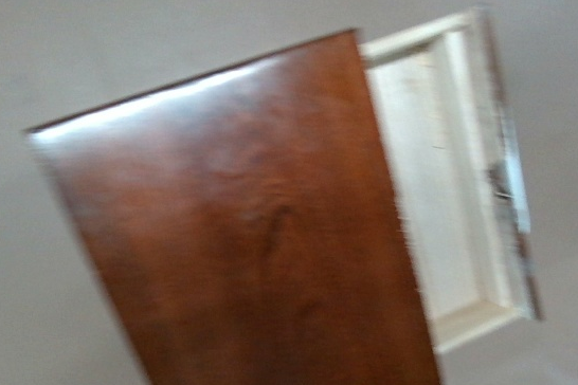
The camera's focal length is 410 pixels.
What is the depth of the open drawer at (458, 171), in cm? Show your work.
True size ≈ 32.4 cm
Edge pixels: (423, 25), (496, 328)
Size in pixels = sqrt((496 - 423)^2 + (328 - 25)^2) = 312 px
Depth = focal length * true size / size in pixels = 410 * 32.4 / 312 = 42.6 cm
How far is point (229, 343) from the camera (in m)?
0.354
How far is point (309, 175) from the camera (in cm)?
33.5
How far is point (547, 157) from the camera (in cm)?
60.7
